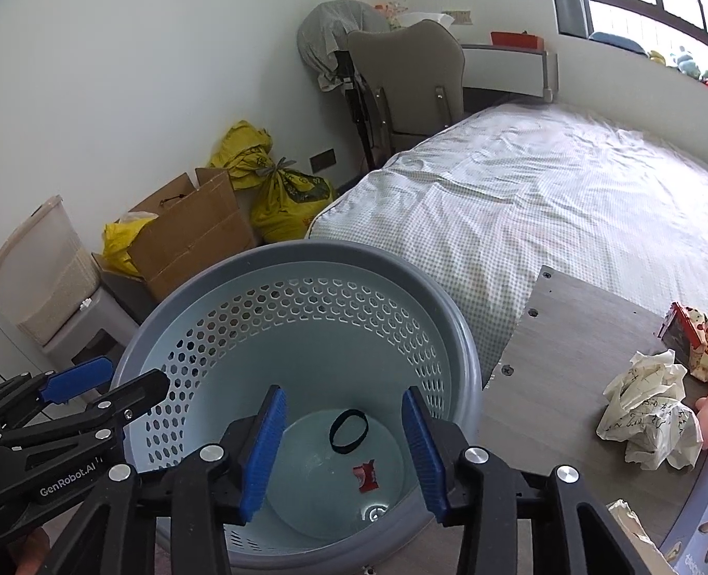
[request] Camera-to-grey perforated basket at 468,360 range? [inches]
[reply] 6.8 inches
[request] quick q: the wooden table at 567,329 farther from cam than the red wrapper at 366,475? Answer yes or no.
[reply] no
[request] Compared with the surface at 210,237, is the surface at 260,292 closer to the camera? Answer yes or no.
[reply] yes
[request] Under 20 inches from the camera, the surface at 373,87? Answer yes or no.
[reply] no
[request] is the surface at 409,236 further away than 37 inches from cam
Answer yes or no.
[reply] no
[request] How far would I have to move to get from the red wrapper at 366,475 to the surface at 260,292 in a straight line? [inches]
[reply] 10.0 inches
